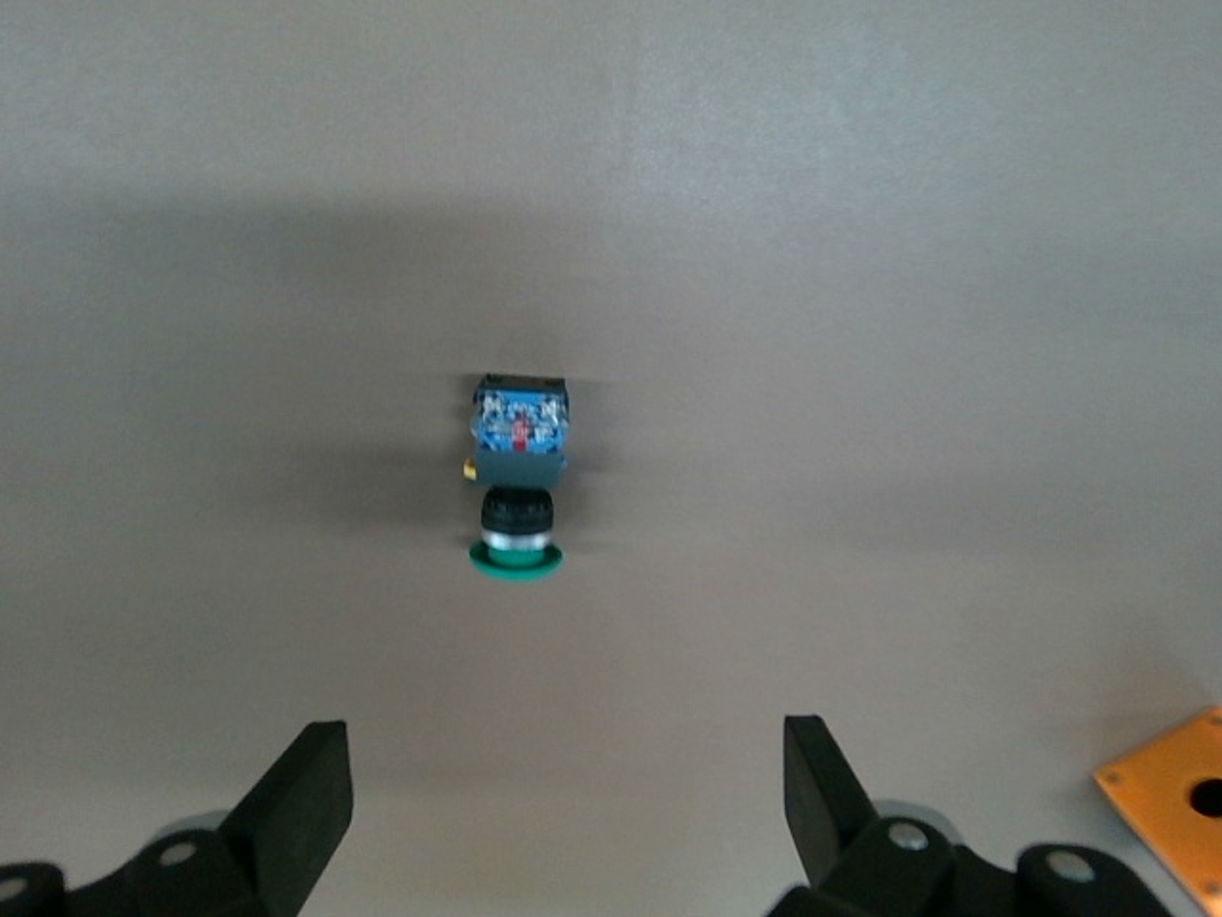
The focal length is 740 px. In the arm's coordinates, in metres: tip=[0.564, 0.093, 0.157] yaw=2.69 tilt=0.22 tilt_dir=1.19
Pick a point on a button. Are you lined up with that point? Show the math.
Button: at (520, 480)
Where the gripper would land: (579, 479)
Offset right in the picture ≈ -0.022 m
Offset up in the picture ≈ 0.011 m
Picture right, in the arm's axes = (cos(yaw), sin(yaw)) = (cos(2.69), sin(2.69)) = (-0.900, 0.436)
Picture up, in the arm's axes = (-sin(yaw), cos(yaw)) = (-0.436, -0.900)
Move = offset right × picture right + offset up × picture up = -0.022 × (-0.900, 0.436) + 0.011 × (-0.436, -0.900) = (0.015, -0.019) m
Goal = tip + move = (0.564, 0.093) + (0.015, -0.019) = (0.579, 0.074) m
Length of the move = √(0.015² + (-0.019)²) = 0.024 m
Lined up (within 0.02 m)? 0.024 ≥ 0.02, so no
